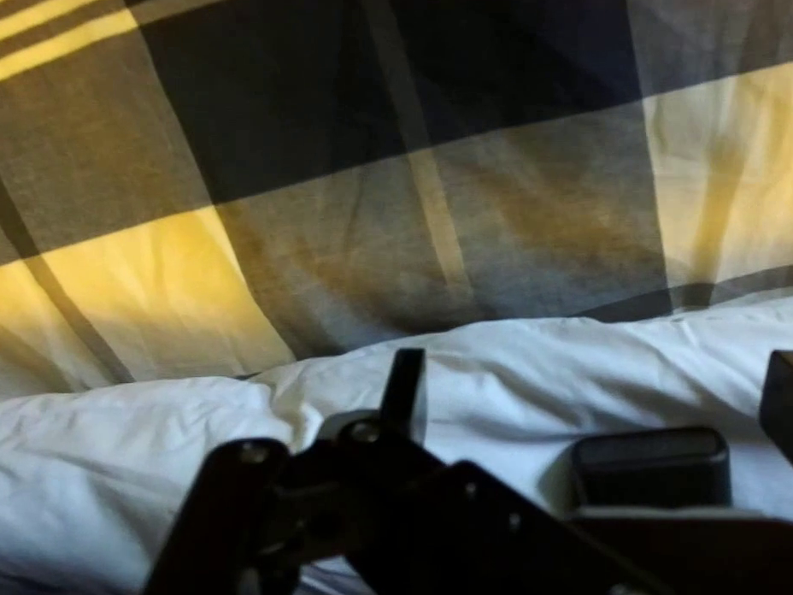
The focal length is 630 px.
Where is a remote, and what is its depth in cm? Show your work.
Pixel: (652, 469)
Opposite edges: (570, 471), (729, 466)
Apparent span = sqrt((729 - 570)**2 + (471 - 466)**2) = 159 px
Actual span ~ 5.2 cm
Depth = focal length * actual span / apparent span = 630 * 5.2 / 159 = 20.6 cm
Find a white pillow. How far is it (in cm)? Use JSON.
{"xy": [136, 474], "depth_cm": 21.6}
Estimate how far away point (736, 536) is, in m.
0.091
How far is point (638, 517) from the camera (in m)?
0.096
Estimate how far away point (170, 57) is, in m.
0.208
